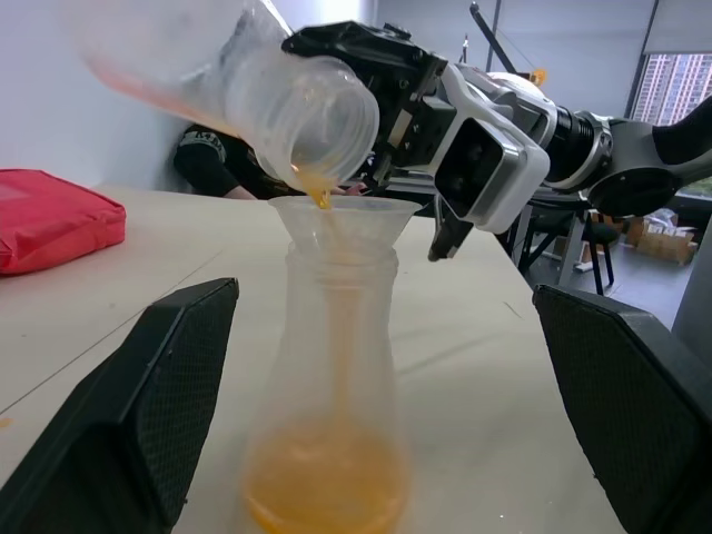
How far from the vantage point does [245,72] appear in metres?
0.185

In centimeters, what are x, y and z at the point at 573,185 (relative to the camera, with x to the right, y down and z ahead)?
(17.5, -6.7, 35.1)

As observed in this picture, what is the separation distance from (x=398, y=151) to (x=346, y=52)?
0.053 metres

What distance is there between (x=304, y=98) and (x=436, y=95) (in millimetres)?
75

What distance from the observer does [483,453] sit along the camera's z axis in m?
0.258

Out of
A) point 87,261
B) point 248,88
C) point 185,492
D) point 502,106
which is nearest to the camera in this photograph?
point 185,492

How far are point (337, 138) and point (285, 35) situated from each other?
0.179 feet

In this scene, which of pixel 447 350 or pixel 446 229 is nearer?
pixel 446 229

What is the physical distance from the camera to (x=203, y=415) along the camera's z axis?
0.259 feet

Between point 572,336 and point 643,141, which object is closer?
point 572,336

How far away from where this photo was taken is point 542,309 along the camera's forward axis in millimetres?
99

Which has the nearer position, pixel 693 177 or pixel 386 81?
pixel 386 81

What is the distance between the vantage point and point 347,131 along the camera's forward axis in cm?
18.5

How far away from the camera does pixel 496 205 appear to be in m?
0.195

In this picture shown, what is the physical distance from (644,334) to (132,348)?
0.079 m

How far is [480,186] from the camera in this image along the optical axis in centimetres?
19.7

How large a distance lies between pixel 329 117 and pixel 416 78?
53 millimetres

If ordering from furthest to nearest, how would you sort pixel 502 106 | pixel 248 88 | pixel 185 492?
1. pixel 502 106
2. pixel 248 88
3. pixel 185 492

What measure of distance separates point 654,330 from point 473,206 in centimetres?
13.5

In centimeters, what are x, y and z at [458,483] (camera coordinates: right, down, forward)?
(5.6, 11.5, 23.5)

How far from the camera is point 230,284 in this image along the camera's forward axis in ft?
0.324

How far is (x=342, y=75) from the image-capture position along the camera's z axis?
18.0 centimetres

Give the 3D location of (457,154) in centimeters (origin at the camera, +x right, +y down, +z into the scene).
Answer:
(4.9, -5.5, 21.1)
